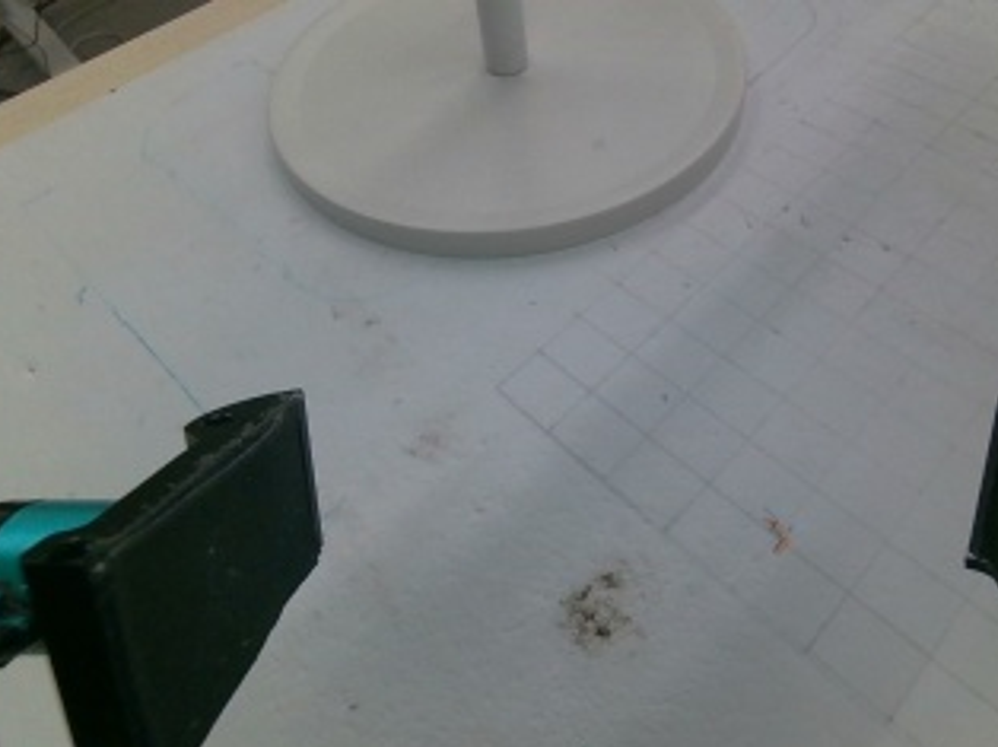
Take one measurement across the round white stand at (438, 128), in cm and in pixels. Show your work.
Physical span ≈ 19.7 cm
Endpoints: (271, 128), (735, 128)
Span in the image = 735 - 271 = 464 px
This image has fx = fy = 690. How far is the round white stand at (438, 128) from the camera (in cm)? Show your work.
Distance from the camera = focal length × physical span / span in the image = 690 × 19.7 / 464 = 29.3 cm
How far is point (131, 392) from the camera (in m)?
0.239
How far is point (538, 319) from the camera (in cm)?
24.5
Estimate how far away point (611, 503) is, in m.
0.206
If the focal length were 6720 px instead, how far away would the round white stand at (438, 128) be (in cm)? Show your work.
Distance from the camera = focal length × physical span / span in the image = 6720 × 19.7 / 464 = 285.3 cm
